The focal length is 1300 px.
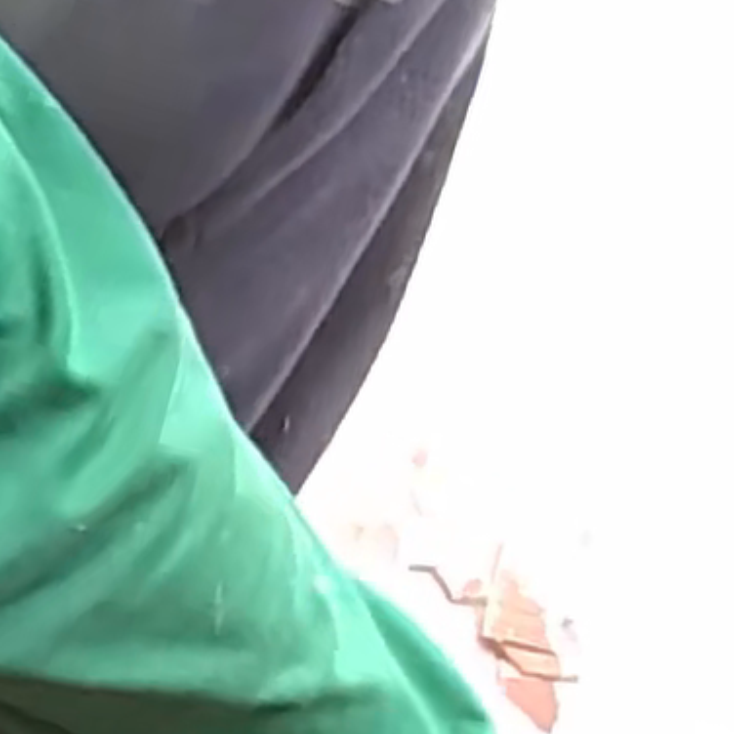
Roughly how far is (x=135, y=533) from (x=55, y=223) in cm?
7.6

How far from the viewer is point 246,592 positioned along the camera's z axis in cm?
34.2

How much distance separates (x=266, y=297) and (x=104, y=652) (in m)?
0.103

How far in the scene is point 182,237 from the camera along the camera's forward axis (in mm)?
331

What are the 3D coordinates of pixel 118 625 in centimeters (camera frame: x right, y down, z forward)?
(-6.0, 6.2, 32.6)

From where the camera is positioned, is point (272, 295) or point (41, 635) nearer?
point (41, 635)

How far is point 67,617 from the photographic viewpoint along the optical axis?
1.044ft

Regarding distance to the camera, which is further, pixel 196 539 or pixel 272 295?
pixel 272 295

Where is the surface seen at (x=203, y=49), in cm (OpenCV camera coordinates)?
(-3.9, -7.5, 30.2)

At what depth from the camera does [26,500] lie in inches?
11.65

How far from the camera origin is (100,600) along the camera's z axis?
1.055 feet

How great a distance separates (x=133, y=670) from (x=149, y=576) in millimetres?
24

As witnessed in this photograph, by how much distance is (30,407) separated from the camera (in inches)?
11.73

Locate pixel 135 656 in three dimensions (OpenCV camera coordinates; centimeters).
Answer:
(-5.7, 7.0, 33.1)

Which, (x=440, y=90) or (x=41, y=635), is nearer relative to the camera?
(x=41, y=635)

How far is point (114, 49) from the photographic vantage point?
301 mm

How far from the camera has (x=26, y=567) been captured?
30.2 cm

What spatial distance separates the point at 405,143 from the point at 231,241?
0.057 m

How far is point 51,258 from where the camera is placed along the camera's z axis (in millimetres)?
295

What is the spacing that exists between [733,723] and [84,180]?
43.3 centimetres
